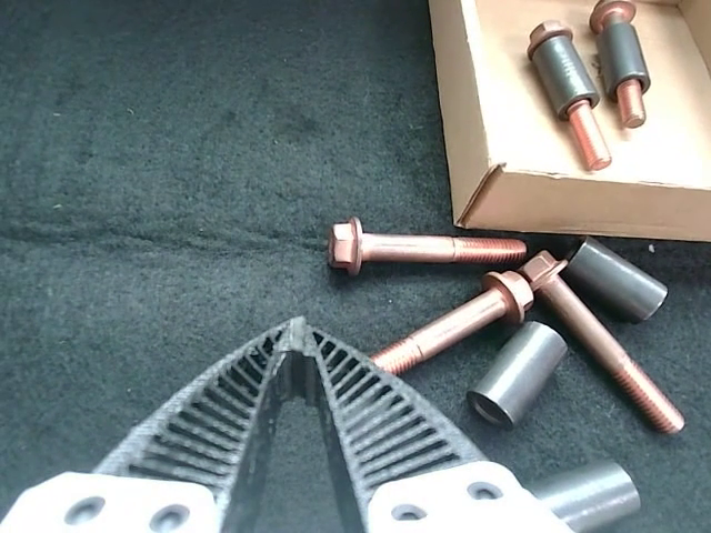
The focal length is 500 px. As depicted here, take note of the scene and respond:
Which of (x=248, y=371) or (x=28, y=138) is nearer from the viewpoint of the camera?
(x=248, y=371)

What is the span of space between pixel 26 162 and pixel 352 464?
0.527ft

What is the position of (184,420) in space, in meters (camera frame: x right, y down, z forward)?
(-0.029, 0.029, 0.093)

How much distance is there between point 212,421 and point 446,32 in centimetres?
18.3

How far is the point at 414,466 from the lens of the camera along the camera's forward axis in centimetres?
8.6

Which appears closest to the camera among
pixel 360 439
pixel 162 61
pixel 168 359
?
pixel 360 439

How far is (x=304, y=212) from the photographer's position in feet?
0.60

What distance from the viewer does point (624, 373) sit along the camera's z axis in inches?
6.54

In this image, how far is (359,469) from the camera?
0.278ft

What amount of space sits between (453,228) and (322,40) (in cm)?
10.4

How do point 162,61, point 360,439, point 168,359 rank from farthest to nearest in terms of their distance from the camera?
point 162,61 → point 168,359 → point 360,439

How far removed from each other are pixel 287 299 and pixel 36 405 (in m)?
0.08

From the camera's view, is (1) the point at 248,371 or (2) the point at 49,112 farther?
(2) the point at 49,112

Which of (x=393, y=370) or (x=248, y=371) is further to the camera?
(x=393, y=370)

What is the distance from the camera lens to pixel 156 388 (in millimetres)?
152

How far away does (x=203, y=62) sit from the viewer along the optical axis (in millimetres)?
208

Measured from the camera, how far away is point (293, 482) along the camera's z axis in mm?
146

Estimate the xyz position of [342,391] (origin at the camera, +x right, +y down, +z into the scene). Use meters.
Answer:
(-0.001, 0.028, 0.107)

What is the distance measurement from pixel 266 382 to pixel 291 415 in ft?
0.17

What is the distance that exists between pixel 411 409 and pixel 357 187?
111 millimetres

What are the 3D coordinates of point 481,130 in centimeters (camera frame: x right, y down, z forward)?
(4.4, -4.2, 16.5)

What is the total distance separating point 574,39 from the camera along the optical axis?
0.24 m

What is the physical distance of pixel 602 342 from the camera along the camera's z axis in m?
0.17
